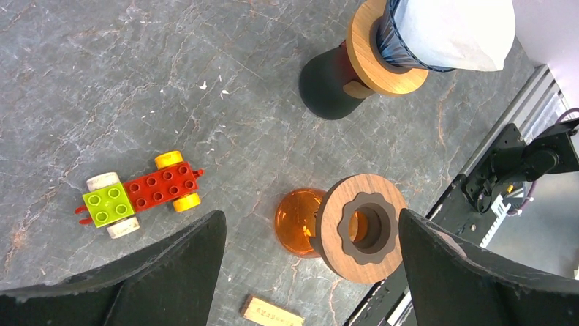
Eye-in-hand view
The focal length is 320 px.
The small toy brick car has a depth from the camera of 28.5 cm.
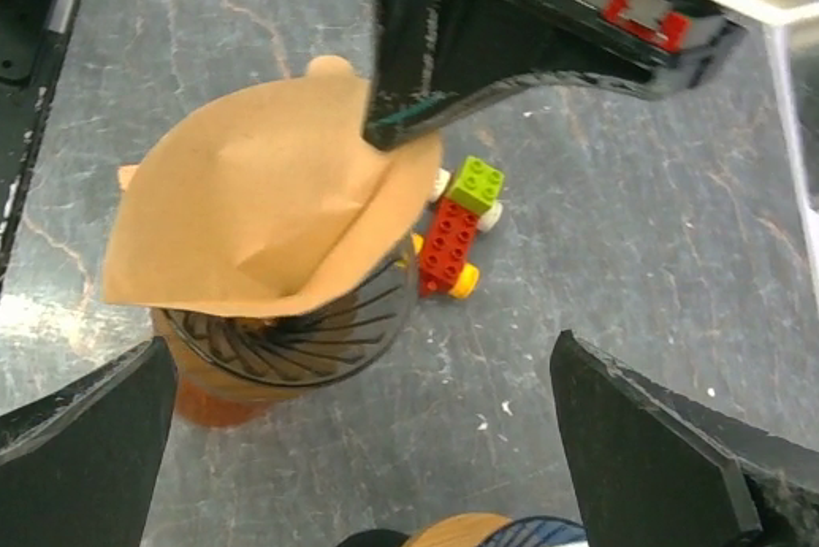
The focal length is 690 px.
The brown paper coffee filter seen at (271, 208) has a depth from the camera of 26.2 cm.
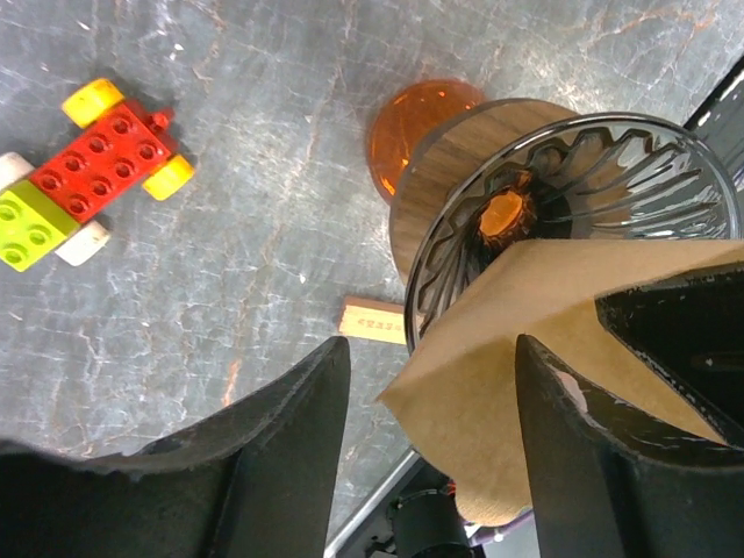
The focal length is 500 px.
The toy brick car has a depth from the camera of 25.6 cm.
